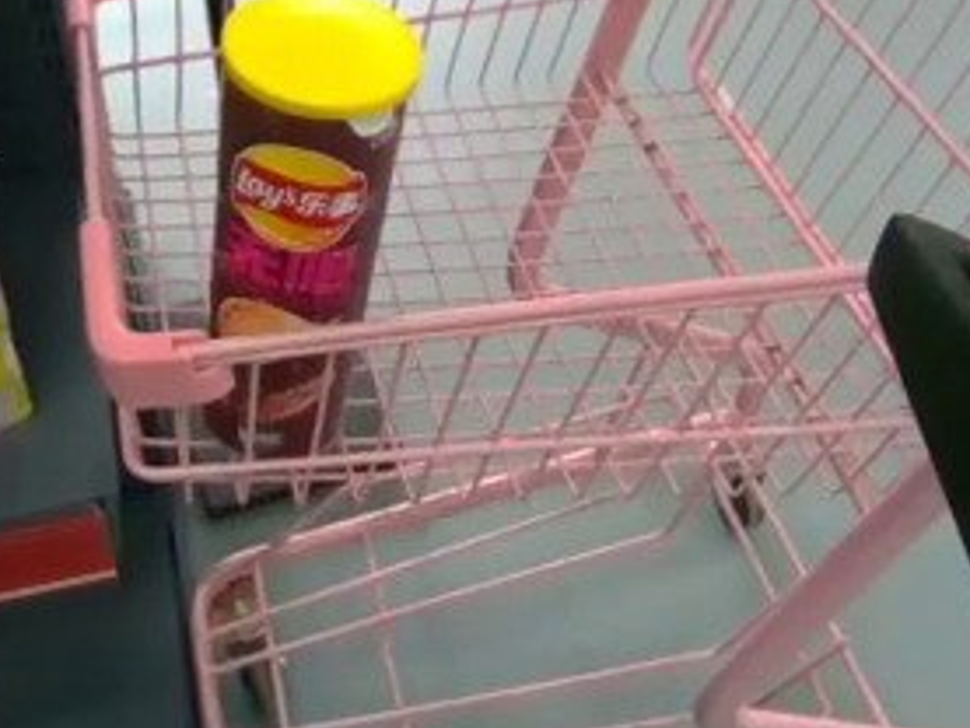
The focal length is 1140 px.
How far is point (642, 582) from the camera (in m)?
1.107
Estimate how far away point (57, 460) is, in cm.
64.8
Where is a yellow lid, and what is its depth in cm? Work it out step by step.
Position in the image: (320, 50)
Opposite edges: (222, 54), (421, 54)
Size in pixels = 421 - 222 = 199 px
Physical size ≈ 6.8 cm
Depth = focal length · physical size / size in pixels = 1140 · 6.8 / 199 = 39.0 cm
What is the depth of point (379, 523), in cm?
114.6
